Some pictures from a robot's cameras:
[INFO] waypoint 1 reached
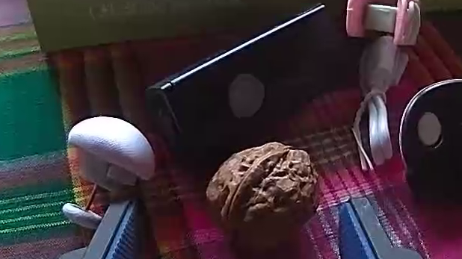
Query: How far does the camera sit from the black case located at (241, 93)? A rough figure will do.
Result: roughly 136 millimeters
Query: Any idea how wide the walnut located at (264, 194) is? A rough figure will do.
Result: roughly 30 millimeters
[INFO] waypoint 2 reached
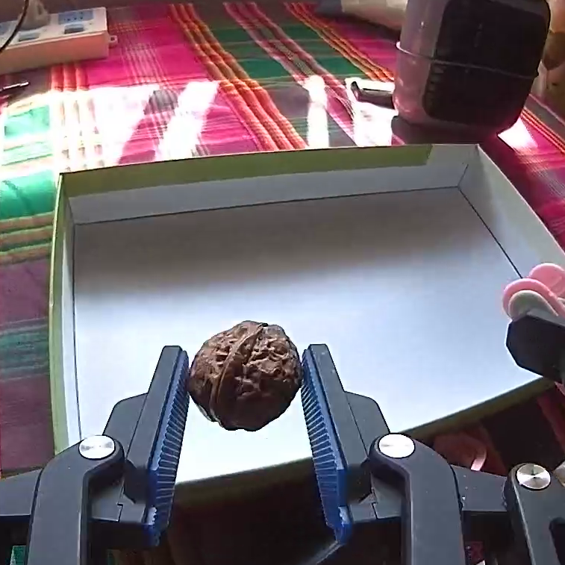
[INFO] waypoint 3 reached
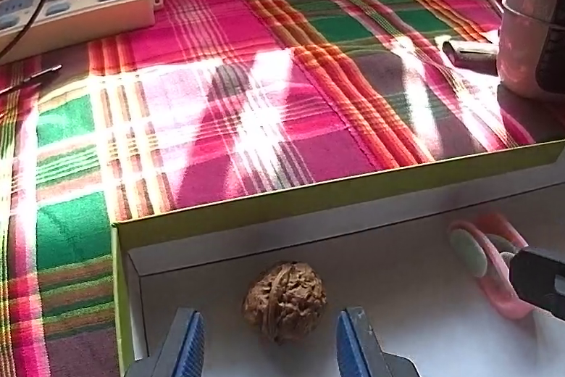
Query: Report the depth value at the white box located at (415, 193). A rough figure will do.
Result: roughly 176 millimeters
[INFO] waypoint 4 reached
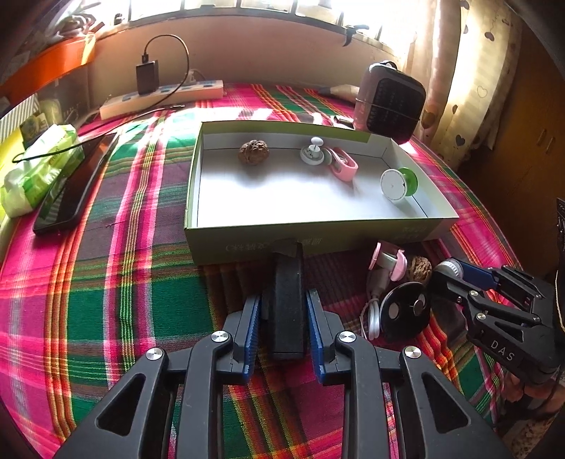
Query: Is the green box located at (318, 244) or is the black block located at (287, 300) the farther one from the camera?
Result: the green box
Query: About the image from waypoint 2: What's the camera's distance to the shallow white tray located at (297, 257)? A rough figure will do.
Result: roughly 228 millimeters
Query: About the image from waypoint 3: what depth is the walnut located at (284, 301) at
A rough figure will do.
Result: roughly 143 millimeters
